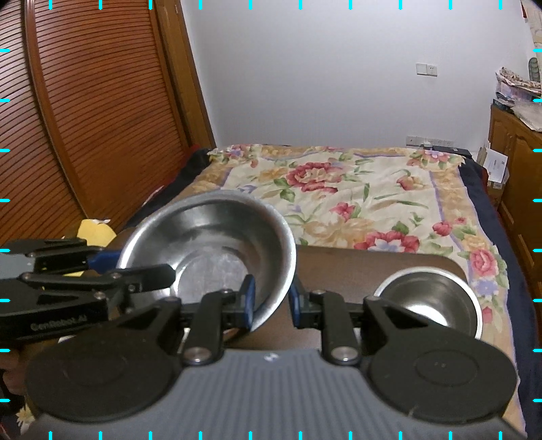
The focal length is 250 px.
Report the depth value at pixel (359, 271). ~12.2 in
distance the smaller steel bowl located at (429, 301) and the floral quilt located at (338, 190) ~30.3 in
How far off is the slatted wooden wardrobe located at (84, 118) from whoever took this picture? ~27.4 in
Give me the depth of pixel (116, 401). ~1.4 in
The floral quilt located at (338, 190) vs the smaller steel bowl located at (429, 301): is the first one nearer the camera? No
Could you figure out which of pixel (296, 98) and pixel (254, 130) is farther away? Pixel (254, 130)
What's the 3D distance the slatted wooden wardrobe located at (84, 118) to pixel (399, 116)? ~77.0 in
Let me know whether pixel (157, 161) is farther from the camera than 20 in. Yes
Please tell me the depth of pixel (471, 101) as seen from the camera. ~49.7 in
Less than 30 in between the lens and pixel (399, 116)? No
